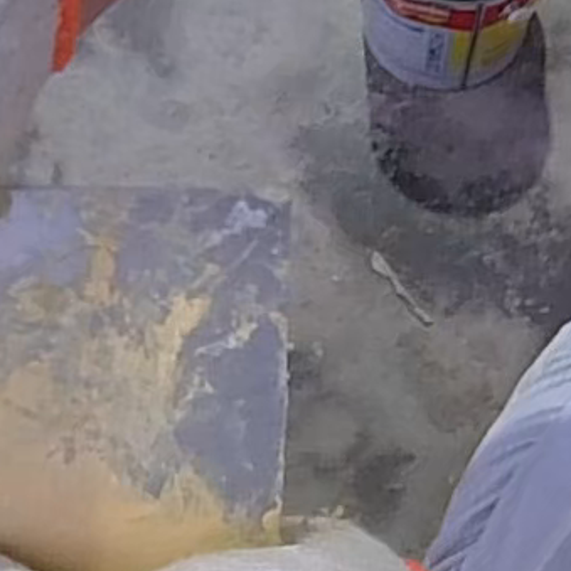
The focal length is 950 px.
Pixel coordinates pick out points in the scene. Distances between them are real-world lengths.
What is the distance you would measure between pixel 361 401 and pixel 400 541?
0.12m

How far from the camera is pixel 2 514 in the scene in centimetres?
16.5

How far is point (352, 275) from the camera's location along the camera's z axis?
847 millimetres

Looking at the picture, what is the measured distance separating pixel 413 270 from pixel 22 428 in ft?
2.29

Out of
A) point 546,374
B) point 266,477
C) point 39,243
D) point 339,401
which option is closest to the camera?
point 39,243

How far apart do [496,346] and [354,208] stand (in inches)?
7.05

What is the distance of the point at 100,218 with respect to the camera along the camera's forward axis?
162 millimetres

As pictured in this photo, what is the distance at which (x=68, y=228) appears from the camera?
0.16 metres

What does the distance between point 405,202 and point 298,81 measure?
0.16m

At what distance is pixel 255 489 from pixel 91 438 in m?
0.03

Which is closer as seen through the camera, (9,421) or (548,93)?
(9,421)

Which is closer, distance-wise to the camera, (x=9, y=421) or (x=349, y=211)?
(x=9, y=421)

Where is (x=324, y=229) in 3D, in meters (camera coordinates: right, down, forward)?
(0.036, -0.050, 0.860)

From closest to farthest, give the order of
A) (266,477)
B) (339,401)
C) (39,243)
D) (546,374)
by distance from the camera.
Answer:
(39,243) < (266,477) < (546,374) < (339,401)

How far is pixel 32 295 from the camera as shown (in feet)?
0.53

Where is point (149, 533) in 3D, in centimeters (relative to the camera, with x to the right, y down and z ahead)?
(-2.5, 4.6, 17.6)

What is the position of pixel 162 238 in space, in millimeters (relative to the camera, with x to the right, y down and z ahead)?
(-21, -8, 166)

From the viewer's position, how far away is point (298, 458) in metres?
0.81

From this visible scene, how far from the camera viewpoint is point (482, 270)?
2.749ft

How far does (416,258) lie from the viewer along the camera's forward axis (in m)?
0.85

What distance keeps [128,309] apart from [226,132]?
74.2 cm

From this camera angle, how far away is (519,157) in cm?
86.5

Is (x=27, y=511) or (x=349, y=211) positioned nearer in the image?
(x=27, y=511)
